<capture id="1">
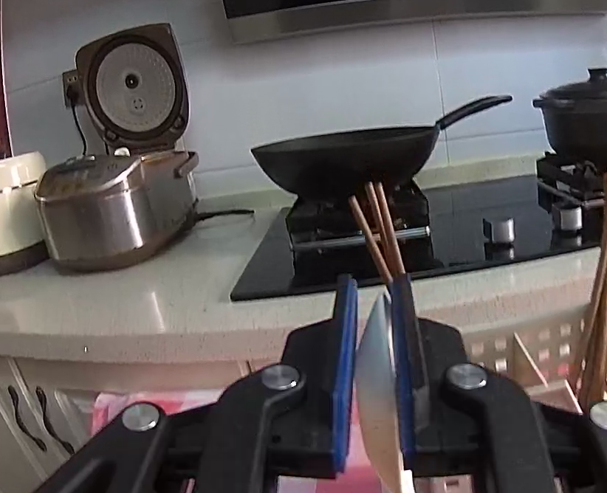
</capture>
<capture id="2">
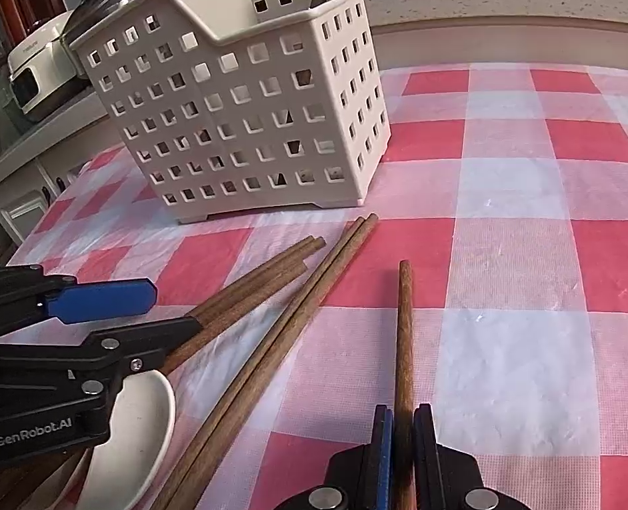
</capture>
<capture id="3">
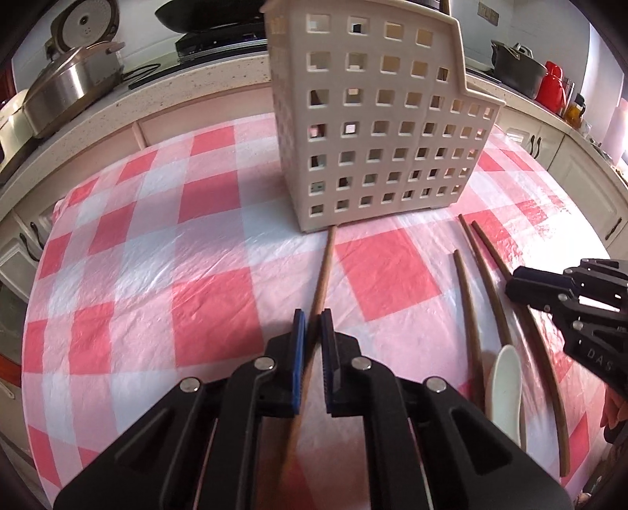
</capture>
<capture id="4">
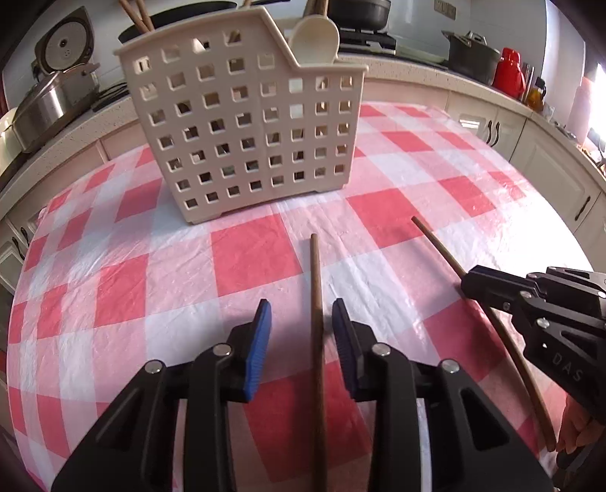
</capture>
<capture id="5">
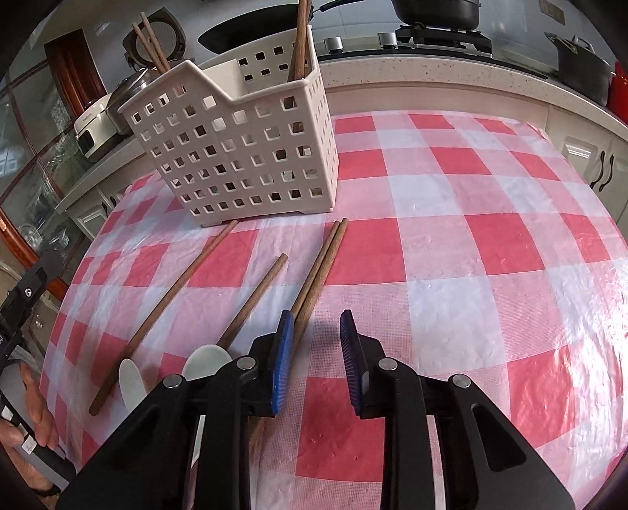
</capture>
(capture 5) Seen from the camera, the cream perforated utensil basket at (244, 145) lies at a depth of 0.150 m.
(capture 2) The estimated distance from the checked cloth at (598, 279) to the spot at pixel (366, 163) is 0.134 m.
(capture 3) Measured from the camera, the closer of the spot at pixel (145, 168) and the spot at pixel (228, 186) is the spot at pixel (228, 186).
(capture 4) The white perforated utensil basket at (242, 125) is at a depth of 0.130 m.
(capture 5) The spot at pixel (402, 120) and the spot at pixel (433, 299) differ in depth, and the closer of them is the spot at pixel (433, 299).
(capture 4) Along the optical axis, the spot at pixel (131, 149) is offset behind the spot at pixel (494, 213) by 0.107 m.
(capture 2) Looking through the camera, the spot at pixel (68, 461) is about 0.149 m away.
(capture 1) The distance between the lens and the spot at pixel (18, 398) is 0.602 m.
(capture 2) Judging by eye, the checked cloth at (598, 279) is 0.138 m from the camera.
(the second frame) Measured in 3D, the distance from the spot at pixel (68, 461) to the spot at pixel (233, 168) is 0.174 m.
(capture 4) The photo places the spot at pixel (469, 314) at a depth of 0.126 m.
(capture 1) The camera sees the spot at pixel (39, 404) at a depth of 0.601 m.
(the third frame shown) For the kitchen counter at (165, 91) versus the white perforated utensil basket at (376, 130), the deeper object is the kitchen counter.
